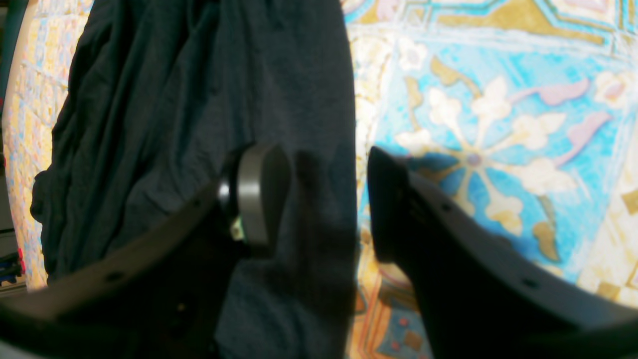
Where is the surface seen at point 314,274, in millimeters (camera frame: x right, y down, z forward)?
(-2, 53, 152)

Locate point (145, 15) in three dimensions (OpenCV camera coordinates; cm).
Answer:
(-14.1, -13.4, 22.0)

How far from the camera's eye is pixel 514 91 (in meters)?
0.10

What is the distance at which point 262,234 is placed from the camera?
0.09 metres

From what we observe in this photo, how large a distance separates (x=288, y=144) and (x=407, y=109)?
6.7cm

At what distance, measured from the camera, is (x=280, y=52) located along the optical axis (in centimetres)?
15.4

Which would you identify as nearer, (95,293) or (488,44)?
(95,293)

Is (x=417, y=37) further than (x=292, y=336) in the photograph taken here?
No

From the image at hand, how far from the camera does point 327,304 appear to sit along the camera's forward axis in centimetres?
15.0

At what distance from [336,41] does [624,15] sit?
105mm

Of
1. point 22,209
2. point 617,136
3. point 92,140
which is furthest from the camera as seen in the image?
point 22,209

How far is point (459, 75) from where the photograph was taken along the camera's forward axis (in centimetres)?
11.0

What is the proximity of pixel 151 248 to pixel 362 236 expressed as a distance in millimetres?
97

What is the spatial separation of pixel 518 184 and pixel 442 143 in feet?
0.10

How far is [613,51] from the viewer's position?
0.09 m

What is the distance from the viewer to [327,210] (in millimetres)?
145

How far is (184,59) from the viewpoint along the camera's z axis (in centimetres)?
19.0

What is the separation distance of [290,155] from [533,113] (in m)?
0.11

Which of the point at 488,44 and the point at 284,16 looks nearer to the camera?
the point at 488,44

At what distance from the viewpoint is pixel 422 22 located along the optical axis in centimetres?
11.6

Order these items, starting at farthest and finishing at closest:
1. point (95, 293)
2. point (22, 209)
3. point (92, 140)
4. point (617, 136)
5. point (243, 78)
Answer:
1. point (22, 209)
2. point (92, 140)
3. point (243, 78)
4. point (617, 136)
5. point (95, 293)

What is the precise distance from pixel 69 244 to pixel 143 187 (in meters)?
0.21

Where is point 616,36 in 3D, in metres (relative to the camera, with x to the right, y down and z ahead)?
(0.096, -0.046, 0.086)
